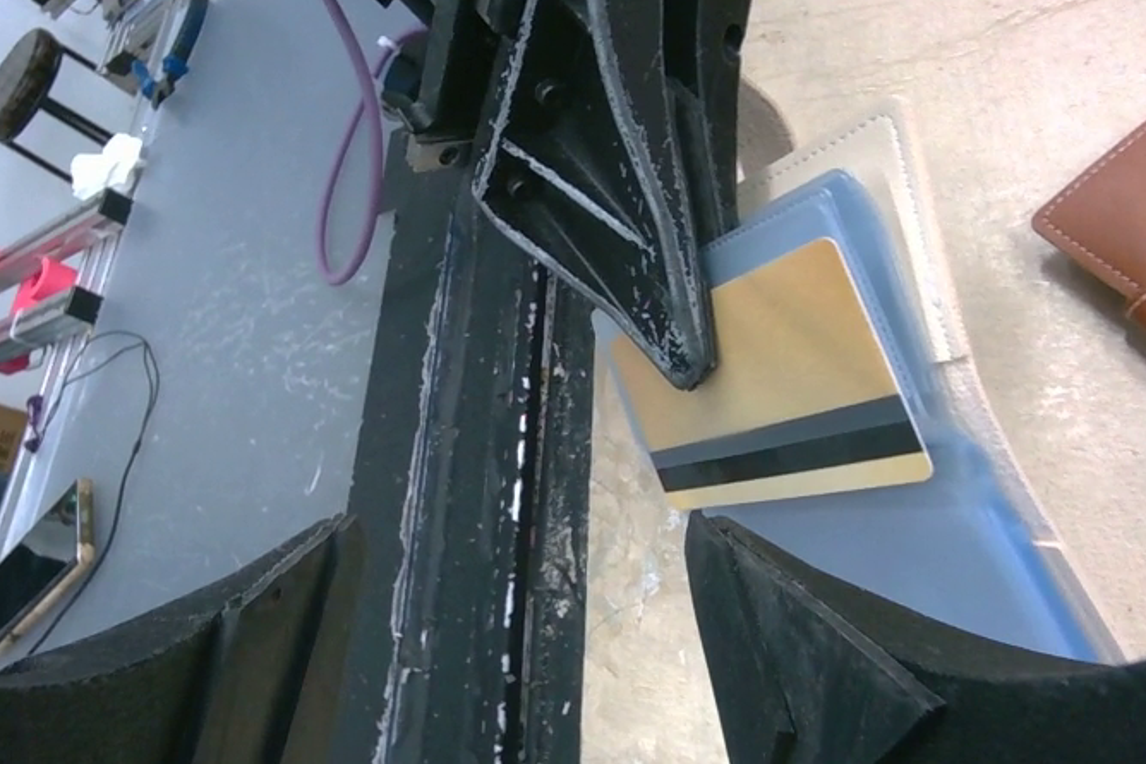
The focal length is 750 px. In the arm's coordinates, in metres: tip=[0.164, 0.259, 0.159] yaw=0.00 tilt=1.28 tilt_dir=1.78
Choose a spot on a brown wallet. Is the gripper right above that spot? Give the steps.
Brown wallet: pixel (1145, 217)
Spot straight below the gripper: (773, 583)
Gap right in the image ≈ 0.128 m
Gap up in the image ≈ 0.093 m
Image right, in the arm's axes = (cos(yaw), sin(yaw)) = (cos(0.00), sin(0.00)) = (1.000, 0.000)
Image up, in the arm's axes = (-sin(yaw), cos(yaw)) = (0.000, 1.000)
Move = gap right × image right + gap up × image up = 0.128 × (1.000, 0.000) + 0.093 × (0.000, 1.000) = (0.128, 0.093) m
Goal = tip + move = (0.164, 0.259) + (0.128, 0.093) = (0.292, 0.352) m
Length of the move = √(0.128² + 0.093²) = 0.158 m
Lined up (within 0.02 m)? 0.158 ≥ 0.02, so no
